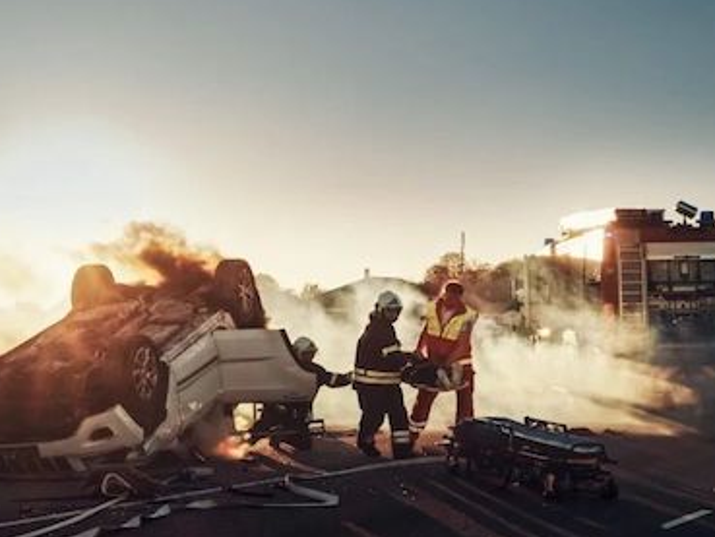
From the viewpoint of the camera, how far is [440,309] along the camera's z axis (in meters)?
11.7

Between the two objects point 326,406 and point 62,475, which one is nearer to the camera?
point 62,475

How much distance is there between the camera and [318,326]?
18497 mm

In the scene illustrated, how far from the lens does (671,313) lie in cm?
1556

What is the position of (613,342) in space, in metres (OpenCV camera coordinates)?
(4.05, 1.17, 15.52)

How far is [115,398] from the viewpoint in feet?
27.2

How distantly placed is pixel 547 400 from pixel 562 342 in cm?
106

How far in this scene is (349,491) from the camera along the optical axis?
8.27 metres

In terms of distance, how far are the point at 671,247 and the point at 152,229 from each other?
28.9 feet

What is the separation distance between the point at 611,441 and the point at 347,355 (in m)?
7.35

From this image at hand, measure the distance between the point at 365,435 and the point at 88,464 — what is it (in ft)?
11.5

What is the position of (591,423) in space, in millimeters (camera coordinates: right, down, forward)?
(3391, 2255, 14158)

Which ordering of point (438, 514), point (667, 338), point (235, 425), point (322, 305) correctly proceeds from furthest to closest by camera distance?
point (322, 305)
point (667, 338)
point (235, 425)
point (438, 514)

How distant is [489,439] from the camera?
8.78 m

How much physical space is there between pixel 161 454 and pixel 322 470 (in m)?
1.64

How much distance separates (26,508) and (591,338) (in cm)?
1096

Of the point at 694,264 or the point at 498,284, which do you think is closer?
the point at 694,264

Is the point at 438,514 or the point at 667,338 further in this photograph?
the point at 667,338

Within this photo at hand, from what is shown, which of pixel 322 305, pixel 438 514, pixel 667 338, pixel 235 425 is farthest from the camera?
pixel 322 305

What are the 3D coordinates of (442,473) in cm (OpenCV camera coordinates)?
(82, 200, 935)

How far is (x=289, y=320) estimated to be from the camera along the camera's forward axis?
18070 mm

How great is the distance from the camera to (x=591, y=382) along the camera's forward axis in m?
15.9

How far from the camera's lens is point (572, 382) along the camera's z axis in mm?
16293
